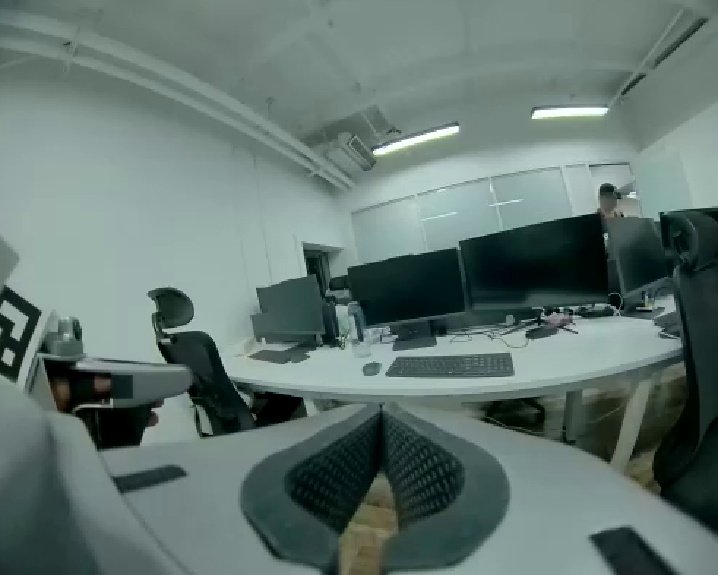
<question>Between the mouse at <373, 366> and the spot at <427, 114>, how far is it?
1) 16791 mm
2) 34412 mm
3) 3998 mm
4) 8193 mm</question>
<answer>3</answer>
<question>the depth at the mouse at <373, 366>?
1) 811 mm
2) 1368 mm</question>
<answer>1</answer>
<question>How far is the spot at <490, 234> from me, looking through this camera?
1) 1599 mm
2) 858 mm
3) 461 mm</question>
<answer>2</answer>
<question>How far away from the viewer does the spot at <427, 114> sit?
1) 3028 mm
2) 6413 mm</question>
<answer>1</answer>
